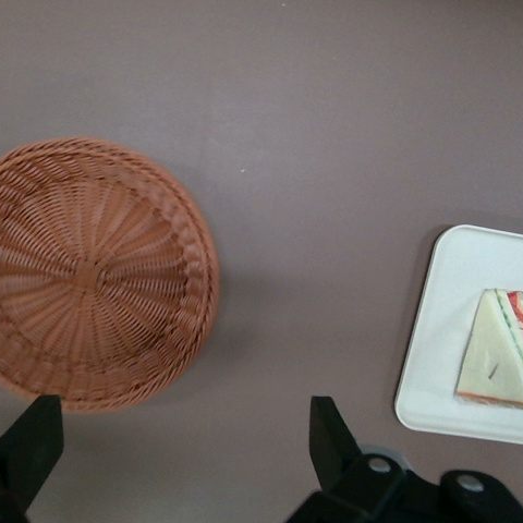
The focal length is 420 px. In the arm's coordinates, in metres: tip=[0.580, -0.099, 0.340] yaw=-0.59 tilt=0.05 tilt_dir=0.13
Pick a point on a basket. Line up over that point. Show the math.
Basket: at (76, 274)
Spot straight below the gripper: (198, 278)
Gap right in the picture ≈ -0.138 m
Gap up in the picture ≈ 0.003 m
Picture right, in the arm's axes = (cos(yaw), sin(yaw)) = (cos(-0.59), sin(-0.59)) = (0.831, -0.556)
Picture up, in the arm's axes = (-sin(yaw), cos(yaw)) = (0.556, 0.831)
Move = gap right × picture right + gap up × picture up = -0.138 × (0.831, -0.556) + 0.003 × (0.556, 0.831) = (-0.113, 0.079) m
Target = tip + move = (0.580, -0.099) + (-0.113, 0.079) = (0.467, -0.020) m
Length of the move = √((-0.113)² + 0.079²) = 0.138 m
Lined up to begin with (within 0.02 m)? 0.138 ≥ 0.02, so no
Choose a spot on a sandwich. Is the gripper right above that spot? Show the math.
Sandwich: at (510, 351)
Spot straight below the gripper: (198, 278)
Gap right in the picture ≈ 0.343 m
Gap up in the picture ≈ -0.084 m
Picture right, in the arm's axes = (cos(yaw), sin(yaw)) = (cos(-0.59), sin(-0.59)) = (0.831, -0.556)
Picture up, in the arm's axes = (-sin(yaw), cos(yaw)) = (0.556, 0.831)
Move = gap right × picture right + gap up × picture up = 0.343 × (0.831, -0.556) + (-0.084) × (0.556, 0.831) = (0.238, -0.261) m
Target = tip + move = (0.580, -0.099) + (0.238, -0.261) = (0.818, -0.360) m
Length of the move = √(0.238² + (-0.261)²) = 0.353 m
Lined up (within 0.02 m)? 0.353 ≥ 0.02, so no
